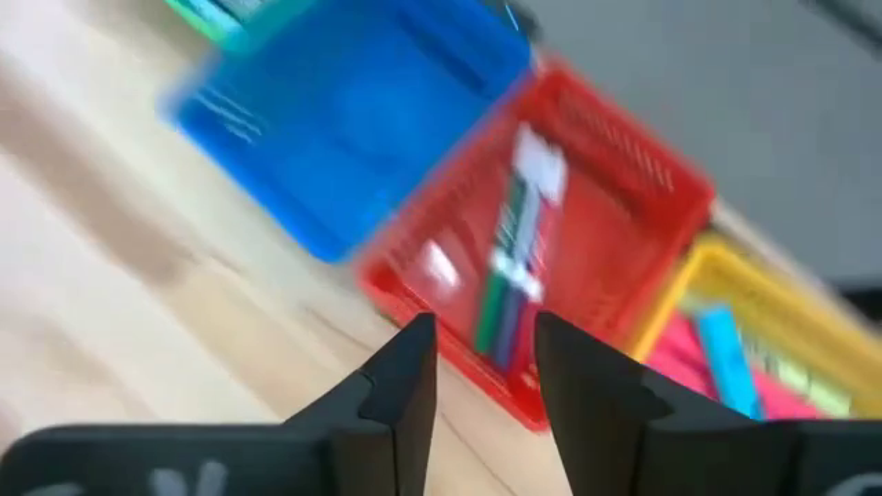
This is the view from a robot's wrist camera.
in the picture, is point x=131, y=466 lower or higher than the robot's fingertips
Lower.
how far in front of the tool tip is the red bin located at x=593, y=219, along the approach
About 16.8 centimeters.
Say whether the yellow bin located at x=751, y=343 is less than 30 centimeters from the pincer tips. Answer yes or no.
yes
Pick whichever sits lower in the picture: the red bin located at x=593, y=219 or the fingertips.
The fingertips.
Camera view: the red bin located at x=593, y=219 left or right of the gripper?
Right.
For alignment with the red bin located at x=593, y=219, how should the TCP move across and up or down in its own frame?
8.1 centimeters right, 2.3 centimeters down.
